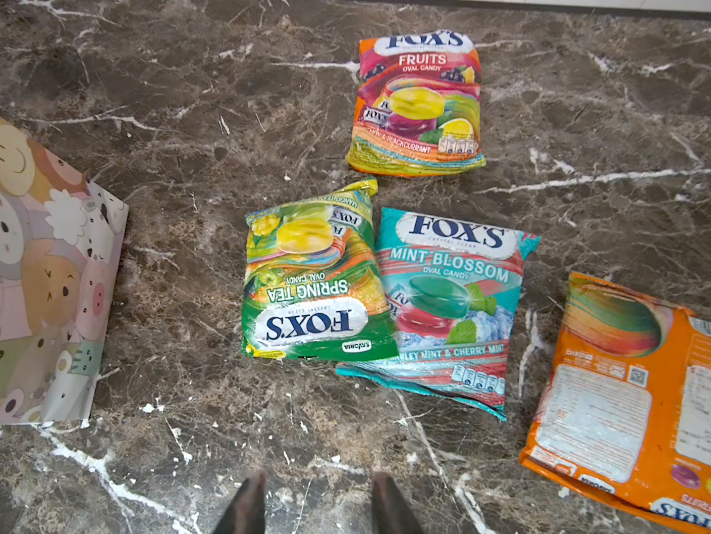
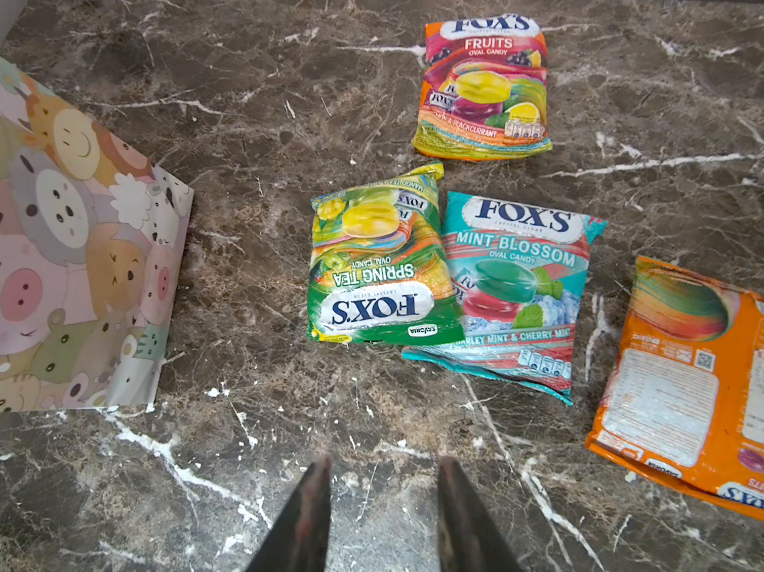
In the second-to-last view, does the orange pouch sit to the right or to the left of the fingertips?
right
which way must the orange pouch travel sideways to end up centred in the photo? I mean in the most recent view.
left
